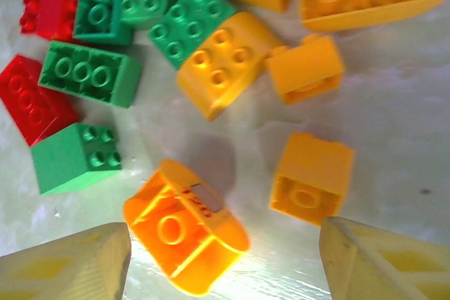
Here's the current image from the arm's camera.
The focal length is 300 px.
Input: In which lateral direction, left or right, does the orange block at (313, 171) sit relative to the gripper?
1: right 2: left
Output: 1
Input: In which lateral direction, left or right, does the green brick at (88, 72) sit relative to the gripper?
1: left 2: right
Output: 1
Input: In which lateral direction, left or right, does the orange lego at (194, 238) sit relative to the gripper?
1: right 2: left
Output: 2
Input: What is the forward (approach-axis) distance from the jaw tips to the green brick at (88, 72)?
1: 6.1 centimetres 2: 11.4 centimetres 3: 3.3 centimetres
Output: 2
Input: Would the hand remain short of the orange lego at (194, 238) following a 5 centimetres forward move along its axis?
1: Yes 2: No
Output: 2
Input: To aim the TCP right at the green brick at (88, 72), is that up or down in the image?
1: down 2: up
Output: 2
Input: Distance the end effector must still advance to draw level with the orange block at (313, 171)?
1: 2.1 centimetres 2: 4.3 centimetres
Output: 2
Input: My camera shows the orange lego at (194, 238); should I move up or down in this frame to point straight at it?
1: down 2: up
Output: 1
